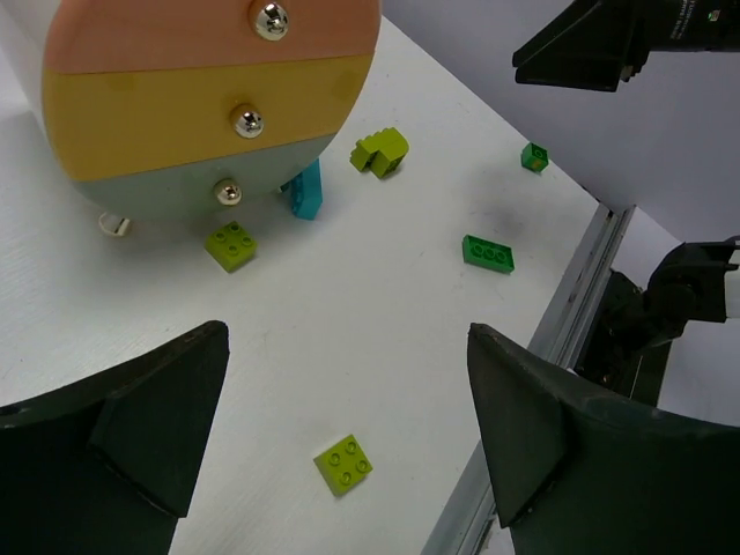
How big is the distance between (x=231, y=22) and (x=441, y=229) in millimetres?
340

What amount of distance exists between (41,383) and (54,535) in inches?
11.49

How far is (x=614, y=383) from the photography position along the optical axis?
0.516 m

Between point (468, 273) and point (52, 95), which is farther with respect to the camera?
point (468, 273)

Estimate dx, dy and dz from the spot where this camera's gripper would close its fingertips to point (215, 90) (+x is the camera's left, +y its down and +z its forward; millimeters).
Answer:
(86, -136, 132)

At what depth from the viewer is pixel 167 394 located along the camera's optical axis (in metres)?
0.106

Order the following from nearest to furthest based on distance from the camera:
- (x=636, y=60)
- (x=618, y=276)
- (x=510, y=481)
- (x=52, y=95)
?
(x=510, y=481) < (x=52, y=95) < (x=636, y=60) < (x=618, y=276)

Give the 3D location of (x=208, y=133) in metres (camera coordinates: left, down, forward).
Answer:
(0.104, -0.101, 0.308)

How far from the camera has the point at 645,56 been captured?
357 millimetres

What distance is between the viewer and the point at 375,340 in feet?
1.406

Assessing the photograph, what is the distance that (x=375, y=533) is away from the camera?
0.345 meters

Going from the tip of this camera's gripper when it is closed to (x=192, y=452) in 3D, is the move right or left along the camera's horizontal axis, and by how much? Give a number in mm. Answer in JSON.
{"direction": "left", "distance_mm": 40}

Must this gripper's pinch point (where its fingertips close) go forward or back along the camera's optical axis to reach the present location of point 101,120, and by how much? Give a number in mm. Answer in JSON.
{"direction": "forward", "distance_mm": 103}

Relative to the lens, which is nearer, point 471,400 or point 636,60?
point 636,60

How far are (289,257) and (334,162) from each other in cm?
14.8

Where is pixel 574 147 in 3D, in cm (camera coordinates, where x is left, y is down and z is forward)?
(-35.3, -22.3, 74.7)

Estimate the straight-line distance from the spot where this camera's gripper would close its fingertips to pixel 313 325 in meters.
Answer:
0.265

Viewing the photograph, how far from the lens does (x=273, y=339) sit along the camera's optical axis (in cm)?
38.8

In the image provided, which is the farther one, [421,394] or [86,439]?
[421,394]

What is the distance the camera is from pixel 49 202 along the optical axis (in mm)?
369

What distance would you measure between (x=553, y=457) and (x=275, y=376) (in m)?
0.314

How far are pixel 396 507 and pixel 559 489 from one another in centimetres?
31.5

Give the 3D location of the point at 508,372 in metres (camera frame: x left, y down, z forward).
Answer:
(-0.035, 0.021, 0.107)

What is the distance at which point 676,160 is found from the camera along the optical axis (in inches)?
26.61

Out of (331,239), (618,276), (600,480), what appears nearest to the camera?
(600,480)

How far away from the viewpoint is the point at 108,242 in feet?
1.224

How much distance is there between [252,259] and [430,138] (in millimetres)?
328
